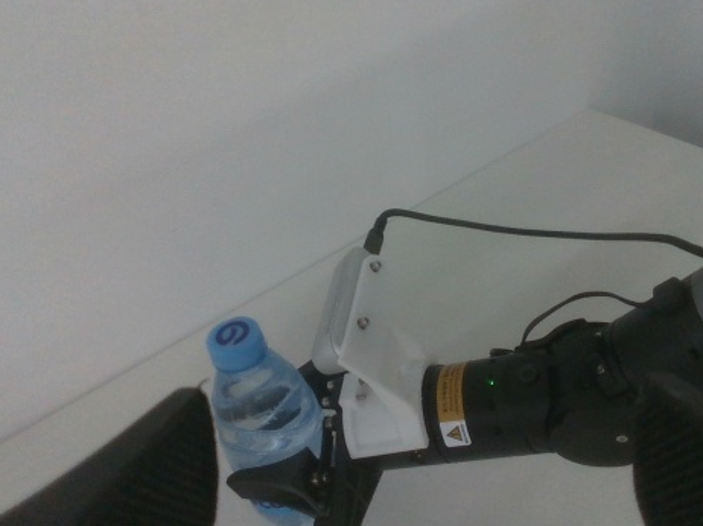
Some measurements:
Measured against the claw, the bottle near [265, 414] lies left.
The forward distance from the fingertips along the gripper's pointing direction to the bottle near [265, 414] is 0.230 m.
